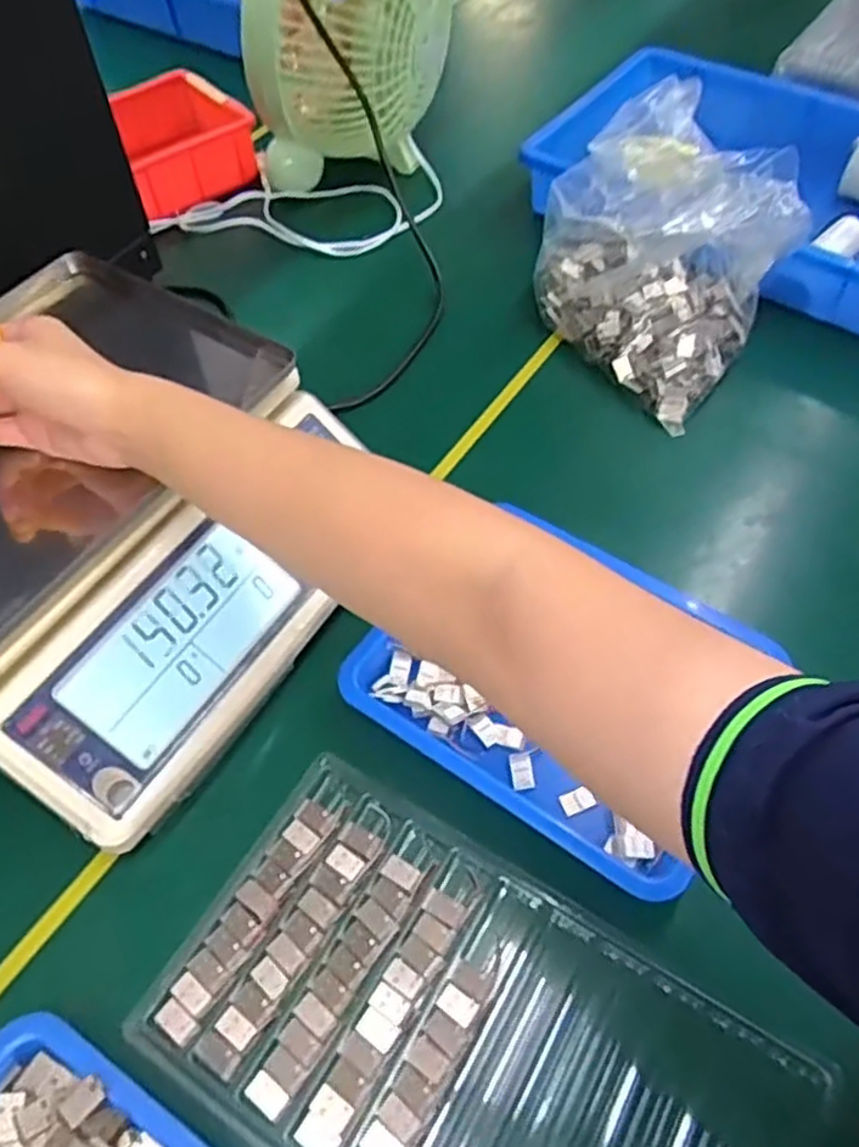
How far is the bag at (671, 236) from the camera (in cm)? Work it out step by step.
Edge pixels: (791, 148), (618, 386)
True span ≈ 22.4 cm
Span in pixels = √((791 - 618)² + (386 - 148)²) = 294 px
Focal length ≈ 790 px
Distance = focal length · true span / span in pixels = 790 · 22.4 / 294 = 60.2 cm
